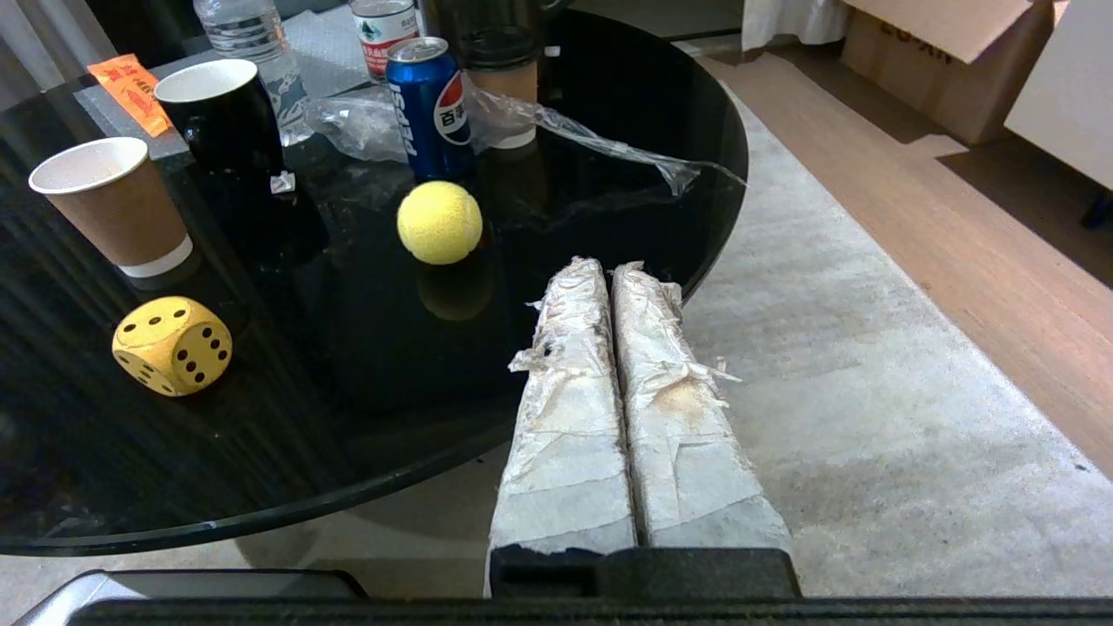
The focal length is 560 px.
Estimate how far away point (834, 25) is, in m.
1.618
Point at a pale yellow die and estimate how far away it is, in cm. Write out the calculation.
Location: (173, 344)
Edges: (137, 309), (212, 384)
Size in pixels = √((212 - 137)² + (384 - 309)²) = 106 px
Actual size ≈ 6.8 cm
Depth = focal length × actual size / size in pixels = 560 × 6.8 / 106 = 35.9 cm
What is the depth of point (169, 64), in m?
0.805
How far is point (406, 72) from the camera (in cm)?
48.5
